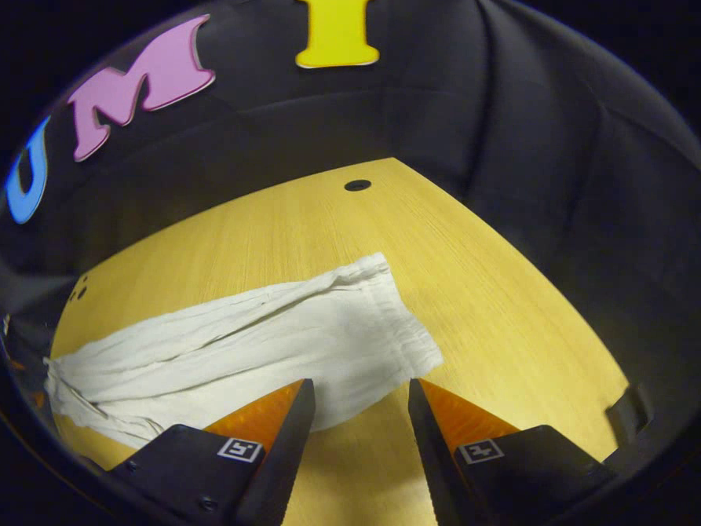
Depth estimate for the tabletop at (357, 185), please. Approx. 46.6 centimeters.
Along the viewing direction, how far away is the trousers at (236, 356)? Approx. 21.5 centimeters.
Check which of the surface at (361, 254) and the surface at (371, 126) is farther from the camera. The surface at (371, 126).
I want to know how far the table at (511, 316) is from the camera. Approx. 20.3 centimeters.
